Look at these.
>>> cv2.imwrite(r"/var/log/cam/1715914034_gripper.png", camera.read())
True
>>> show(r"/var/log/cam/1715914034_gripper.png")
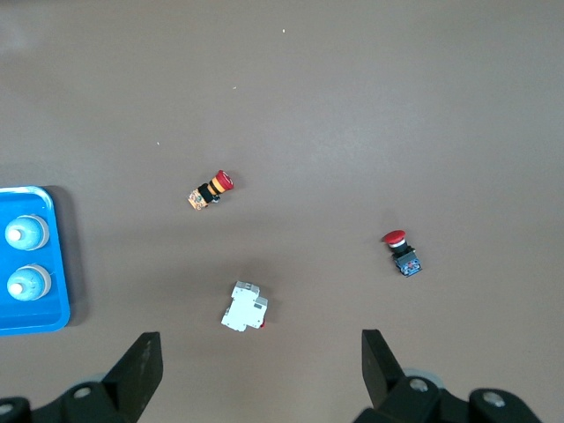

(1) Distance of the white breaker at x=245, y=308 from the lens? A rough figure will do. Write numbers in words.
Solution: Five hundred ninety-six millimetres
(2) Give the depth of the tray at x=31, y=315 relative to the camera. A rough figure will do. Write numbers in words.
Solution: Six hundred thirty-three millimetres
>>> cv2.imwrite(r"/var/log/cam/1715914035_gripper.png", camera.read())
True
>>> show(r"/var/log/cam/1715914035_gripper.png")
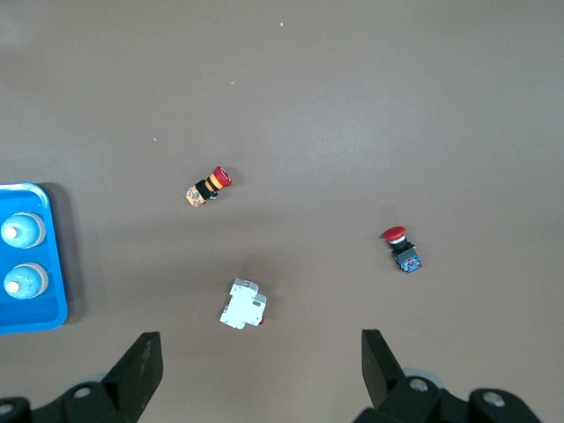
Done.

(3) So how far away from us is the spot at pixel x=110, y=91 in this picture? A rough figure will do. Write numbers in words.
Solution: Five hundred eighty-five millimetres
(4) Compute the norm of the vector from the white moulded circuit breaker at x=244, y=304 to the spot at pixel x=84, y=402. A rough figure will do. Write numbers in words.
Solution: Five hundred four millimetres
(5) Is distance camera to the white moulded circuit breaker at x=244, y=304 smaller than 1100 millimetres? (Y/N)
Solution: Y
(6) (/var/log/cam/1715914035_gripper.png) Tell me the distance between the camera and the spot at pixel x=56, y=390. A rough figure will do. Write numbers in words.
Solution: Six hundred fifty-two millimetres
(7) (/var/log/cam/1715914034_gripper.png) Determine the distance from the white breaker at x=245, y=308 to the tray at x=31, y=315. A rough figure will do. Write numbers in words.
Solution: Four hundred eight millimetres
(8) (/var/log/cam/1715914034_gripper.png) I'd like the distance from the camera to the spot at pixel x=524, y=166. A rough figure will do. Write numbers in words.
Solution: Five hundred ninety-nine millimetres
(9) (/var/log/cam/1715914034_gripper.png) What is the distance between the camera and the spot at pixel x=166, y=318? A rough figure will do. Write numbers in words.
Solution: Six hundred thirty-seven millimetres
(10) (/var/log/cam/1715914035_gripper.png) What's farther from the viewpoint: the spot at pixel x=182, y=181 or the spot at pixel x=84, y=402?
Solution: The spot at pixel x=182, y=181
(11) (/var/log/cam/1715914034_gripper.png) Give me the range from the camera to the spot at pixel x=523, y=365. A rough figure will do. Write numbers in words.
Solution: Six hundred thirty-nine millimetres
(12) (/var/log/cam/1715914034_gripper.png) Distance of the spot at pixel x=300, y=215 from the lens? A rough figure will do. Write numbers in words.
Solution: Six hundred fourteen millimetres
